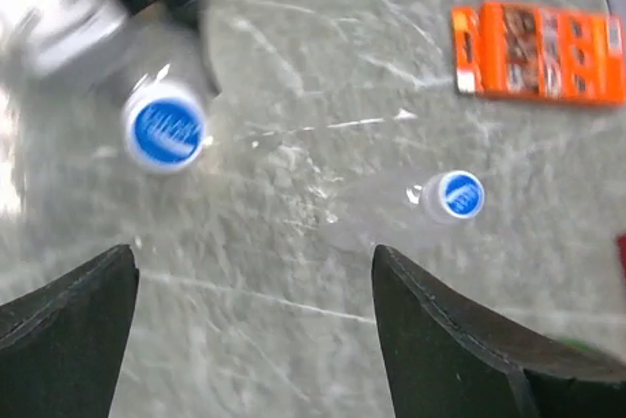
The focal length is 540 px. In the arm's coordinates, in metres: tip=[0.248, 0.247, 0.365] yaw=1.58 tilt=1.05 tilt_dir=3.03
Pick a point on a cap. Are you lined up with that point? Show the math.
Cap: pixel (161, 116)
Going straight down, the gripper lands at: (188, 271)
Error right in the picture ≈ -0.027 m
Error up in the picture ≈ 0.052 m
Picture right, in the arm's axes = (cos(yaw), sin(yaw)) = (cos(1.58), sin(1.58)) = (-0.009, 1.000)
Picture up, in the arm's axes = (-sin(yaw), cos(yaw)) = (-1.000, -0.009)
Move = error right × picture right + error up × picture up = -0.027 × (-0.009, 1.000) + 0.052 × (-1.000, -0.009) = (-0.052, -0.027) m
New position = tip + move = (0.248, 0.247) + (-0.052, -0.027) = (0.196, 0.220) m
Distance to move = √((-0.052)² + (-0.027)²) = 0.059 m
Lined up (within 0.02 m)? 0.059 ≥ 0.02, so no
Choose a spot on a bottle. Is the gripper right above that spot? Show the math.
Bottle: pixel (401, 212)
Going straight down, the gripper lands at: (188, 271)
Error right in the picture ≈ 0.212 m
Error up in the picture ≈ 0.060 m
Picture right, in the arm's axes = (cos(yaw), sin(yaw)) = (cos(1.58), sin(1.58)) = (-0.009, 1.000)
Picture up, in the arm's axes = (-sin(yaw), cos(yaw)) = (-1.000, -0.009)
Move = error right × picture right + error up × picture up = 0.212 × (-0.009, 1.000) + 0.060 × (-1.000, -0.009) = (-0.062, 0.211) m
New position = tip + move = (0.248, 0.247) + (-0.062, 0.211) = (0.186, 0.458) m
Distance to move = √((-0.062)² + 0.211²) = 0.220 m
Lined up (within 0.02 m)? 0.220 ≥ 0.02, so no
